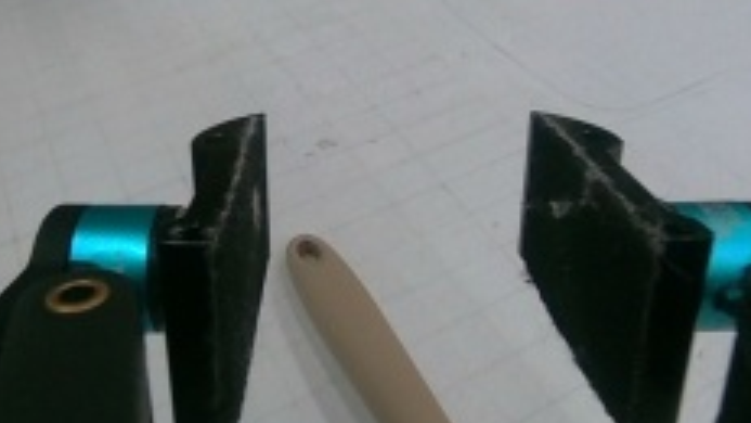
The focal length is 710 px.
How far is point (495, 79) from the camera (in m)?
0.35
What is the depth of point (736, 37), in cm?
36.2
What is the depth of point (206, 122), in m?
0.34
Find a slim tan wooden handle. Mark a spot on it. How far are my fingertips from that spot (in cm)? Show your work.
Where the fingertips would meet: pixel (380, 186), depth ≈ 11.2 cm
Slim tan wooden handle: pixel (346, 317), depth ≈ 23.7 cm
Ahead = object depth - fingertip depth = 23.7 - 11.2 = 12.5 cm
Right of the fingertips ≈ -0.2 cm
Down from the fingertips ≈ 5.1 cm
Total distance = sqrt(ahead^2 + right^2 + down^2) = sqrt(12.5^2 + (-0.2)^2 + 5.1^2) = 13.5 cm
